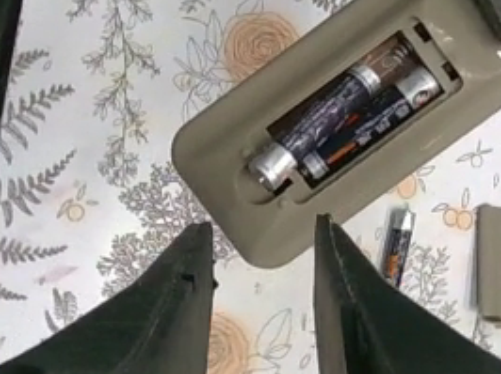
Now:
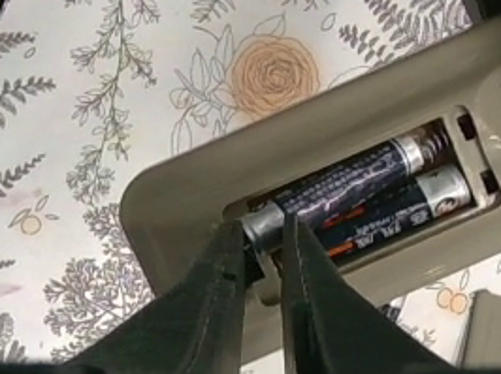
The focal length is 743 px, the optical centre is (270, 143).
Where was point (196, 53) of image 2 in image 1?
[190, 40]
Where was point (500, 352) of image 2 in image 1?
out of view
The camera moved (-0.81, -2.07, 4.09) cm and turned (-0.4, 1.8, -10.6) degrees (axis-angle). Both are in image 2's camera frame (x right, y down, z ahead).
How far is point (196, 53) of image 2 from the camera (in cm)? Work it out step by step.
In image 1: (190, 40)
Lens distortion: small
Corrected for the turn = (190, 40) rotated by (0.4, -1.8, 10.6) degrees = (187, 19)
Disparity in y = 19 - 53 = -34 px
Pixels from centre = 19 - 143 = -124 px
Depth = (focal length * move down - pixels from centre * move ahead) / disparity = (743 * (-2.07) - (-124) * 4.09) / (-34) = (-1538.01 - (-507.16)) / (-34) = -1030.85 / (-34) = 30.3 cm
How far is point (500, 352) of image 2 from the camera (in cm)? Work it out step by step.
In image 1: out of view, so can't triangulate
Depth: about 34.4 cm
